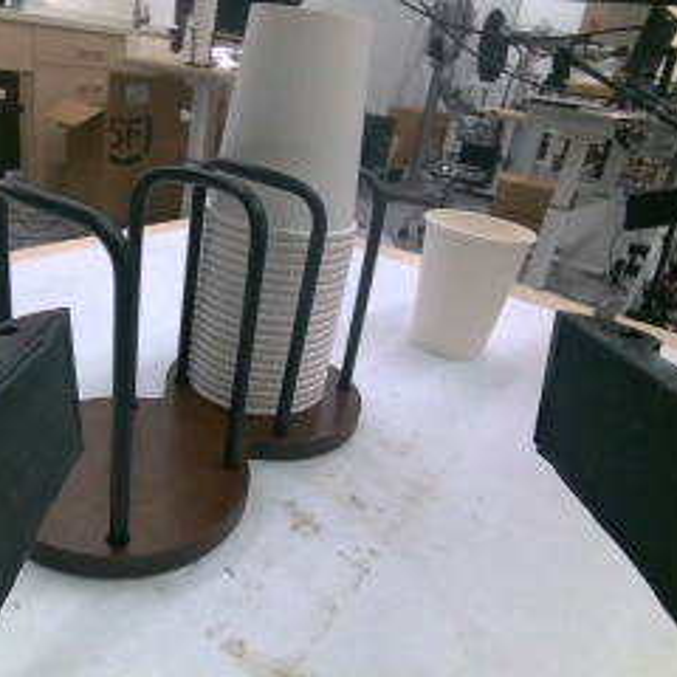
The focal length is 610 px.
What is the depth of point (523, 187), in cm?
366.2
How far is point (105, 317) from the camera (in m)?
0.42
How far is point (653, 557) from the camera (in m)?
0.08
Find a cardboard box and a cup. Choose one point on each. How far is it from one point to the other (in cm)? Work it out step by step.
Cardboard box: at (128, 133), depth ≈ 245.1 cm
Cup: at (475, 246), depth ≈ 39.4 cm
Difference across the image ≈ 98.7 cm
Depth difference = 245.1 − 39.4 = 205.7 cm
Straight-line distance = √(difference across the image² + depth difference²) = √(98.7² + 205.7²) = 228.2 cm
